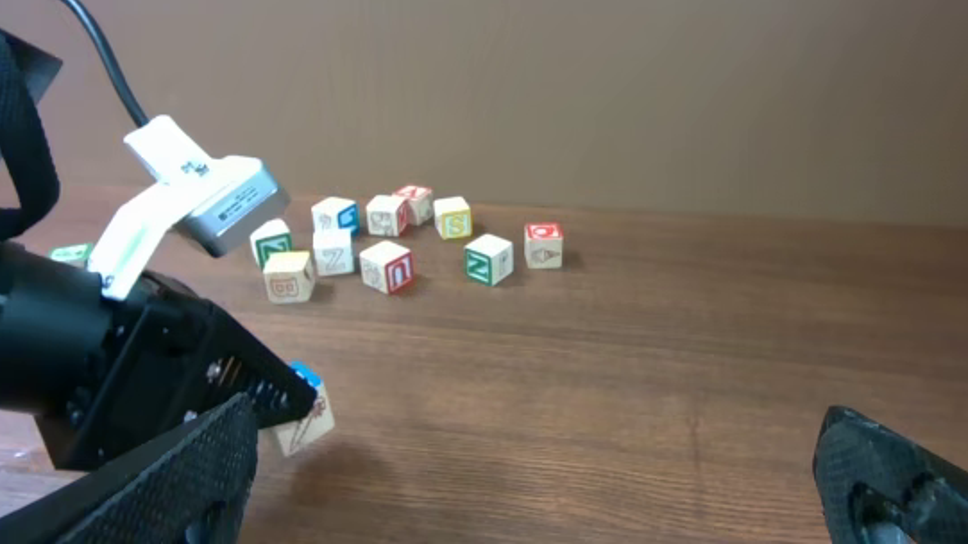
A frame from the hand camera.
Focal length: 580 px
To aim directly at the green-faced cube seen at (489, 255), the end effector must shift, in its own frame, down.
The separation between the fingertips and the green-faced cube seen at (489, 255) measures 38.7 centimeters.
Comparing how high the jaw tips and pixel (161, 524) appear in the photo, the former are higher.
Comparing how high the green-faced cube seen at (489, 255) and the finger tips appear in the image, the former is higher.
